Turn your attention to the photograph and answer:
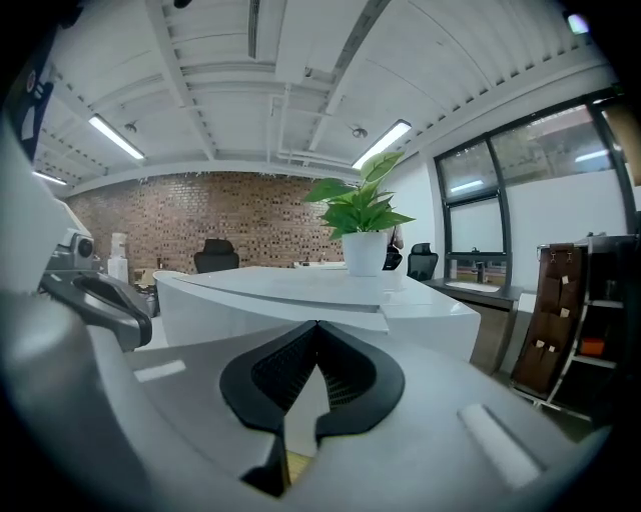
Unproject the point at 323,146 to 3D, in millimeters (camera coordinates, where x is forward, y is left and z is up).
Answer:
(2389, -55, 1879)

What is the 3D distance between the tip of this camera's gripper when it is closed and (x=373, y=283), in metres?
0.15

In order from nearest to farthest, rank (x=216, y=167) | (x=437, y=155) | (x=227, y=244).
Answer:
(x=227, y=244)
(x=437, y=155)
(x=216, y=167)

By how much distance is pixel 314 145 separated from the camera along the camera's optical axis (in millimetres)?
2164

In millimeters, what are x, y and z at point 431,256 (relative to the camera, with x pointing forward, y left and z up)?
(1763, -1490, -68)

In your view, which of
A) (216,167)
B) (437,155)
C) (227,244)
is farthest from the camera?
(216,167)

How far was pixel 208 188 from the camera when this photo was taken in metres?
2.30

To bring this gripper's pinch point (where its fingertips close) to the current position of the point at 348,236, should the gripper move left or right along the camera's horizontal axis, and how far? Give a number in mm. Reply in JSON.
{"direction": "right", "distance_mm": 63}

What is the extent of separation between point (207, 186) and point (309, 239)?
2.18m

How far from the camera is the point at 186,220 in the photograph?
7.266 ft

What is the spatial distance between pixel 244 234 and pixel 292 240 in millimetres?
865

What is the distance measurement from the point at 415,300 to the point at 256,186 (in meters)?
2.97

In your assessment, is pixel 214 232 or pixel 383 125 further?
pixel 214 232

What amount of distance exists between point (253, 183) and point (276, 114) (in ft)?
4.14

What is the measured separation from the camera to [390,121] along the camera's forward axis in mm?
1652

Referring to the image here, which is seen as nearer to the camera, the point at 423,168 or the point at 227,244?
the point at 227,244

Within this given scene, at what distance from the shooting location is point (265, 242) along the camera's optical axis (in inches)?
102.44

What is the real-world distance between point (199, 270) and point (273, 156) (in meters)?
2.40

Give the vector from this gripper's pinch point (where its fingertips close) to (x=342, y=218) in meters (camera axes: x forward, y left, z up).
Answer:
(0.189, -0.051, 0.119)

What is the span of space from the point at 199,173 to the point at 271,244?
2013 mm

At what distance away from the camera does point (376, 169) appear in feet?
0.66

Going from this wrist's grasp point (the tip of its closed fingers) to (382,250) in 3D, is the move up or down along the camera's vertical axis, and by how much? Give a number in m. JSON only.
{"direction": "up", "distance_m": 0.055}

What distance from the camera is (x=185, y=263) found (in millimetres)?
2242

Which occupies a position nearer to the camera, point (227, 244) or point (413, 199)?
point (227, 244)

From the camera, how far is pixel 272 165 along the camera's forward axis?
248.8cm

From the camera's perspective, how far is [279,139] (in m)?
1.90

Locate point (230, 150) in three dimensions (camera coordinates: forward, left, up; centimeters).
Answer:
(233.7, 170.5, 193.9)
